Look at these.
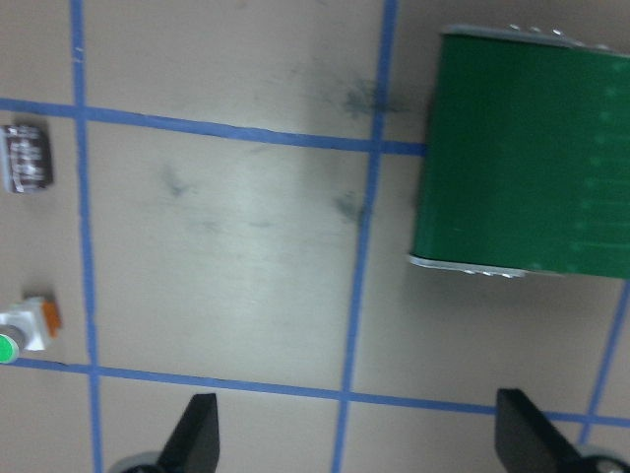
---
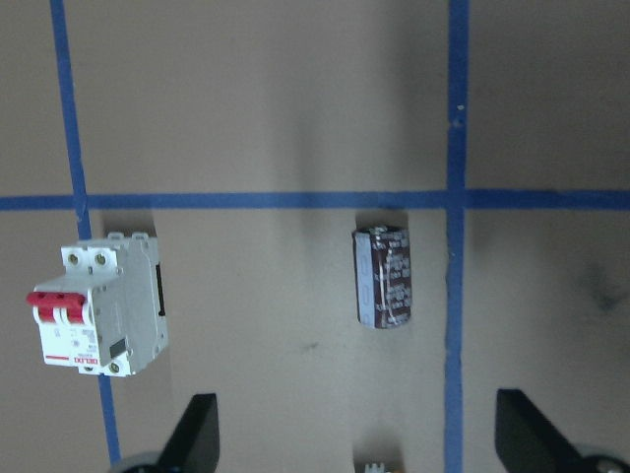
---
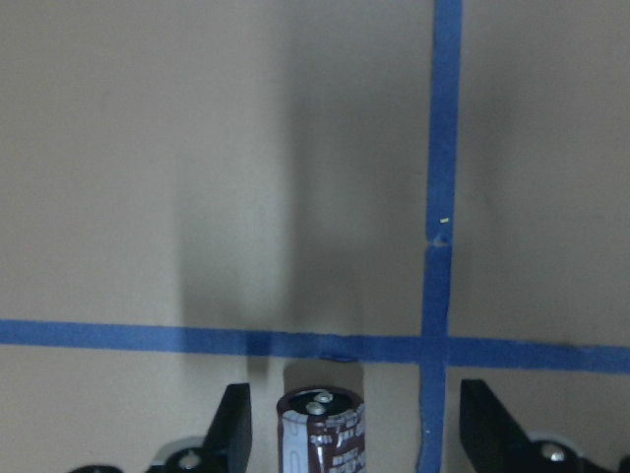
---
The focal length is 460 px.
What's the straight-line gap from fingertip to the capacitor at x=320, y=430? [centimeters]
1.9
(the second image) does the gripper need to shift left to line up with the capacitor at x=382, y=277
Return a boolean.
False
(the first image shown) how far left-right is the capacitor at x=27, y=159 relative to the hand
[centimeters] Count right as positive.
-24.9
